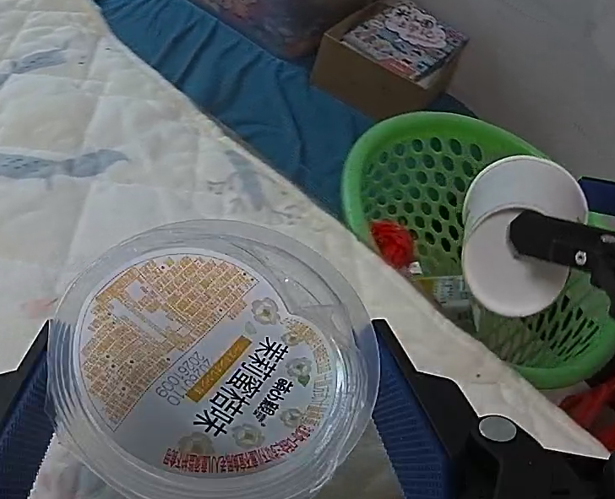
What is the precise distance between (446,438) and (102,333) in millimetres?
71

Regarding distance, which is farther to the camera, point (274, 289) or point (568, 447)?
point (568, 447)

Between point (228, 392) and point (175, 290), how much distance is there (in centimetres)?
2.7

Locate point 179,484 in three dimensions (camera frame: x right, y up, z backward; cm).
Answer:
(-2.2, -4.4, -8.8)

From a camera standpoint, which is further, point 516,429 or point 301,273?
point 301,273

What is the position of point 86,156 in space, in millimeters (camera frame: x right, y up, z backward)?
(-128, 53, -280)

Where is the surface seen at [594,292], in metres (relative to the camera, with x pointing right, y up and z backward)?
(0.260, -0.044, -0.417)

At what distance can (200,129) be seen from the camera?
0.323 meters

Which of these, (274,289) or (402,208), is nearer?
(274,289)

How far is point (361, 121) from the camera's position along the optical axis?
35.32 inches

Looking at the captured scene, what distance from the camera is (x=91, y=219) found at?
255mm

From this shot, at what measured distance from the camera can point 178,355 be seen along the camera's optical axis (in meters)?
0.105

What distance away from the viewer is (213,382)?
0.103m

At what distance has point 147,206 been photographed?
27.0cm

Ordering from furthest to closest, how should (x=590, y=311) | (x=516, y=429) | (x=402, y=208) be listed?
1. (x=402, y=208)
2. (x=590, y=311)
3. (x=516, y=429)

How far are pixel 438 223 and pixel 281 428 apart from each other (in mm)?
485

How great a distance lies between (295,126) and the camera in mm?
837

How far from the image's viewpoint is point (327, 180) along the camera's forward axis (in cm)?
78.3

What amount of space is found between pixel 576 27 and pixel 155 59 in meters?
0.791

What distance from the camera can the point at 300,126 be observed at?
0.844 meters

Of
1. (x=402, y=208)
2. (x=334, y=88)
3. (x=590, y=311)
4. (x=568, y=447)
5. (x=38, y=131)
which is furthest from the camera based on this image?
(x=334, y=88)

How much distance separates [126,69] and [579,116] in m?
0.876

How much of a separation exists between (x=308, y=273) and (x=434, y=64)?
887 mm
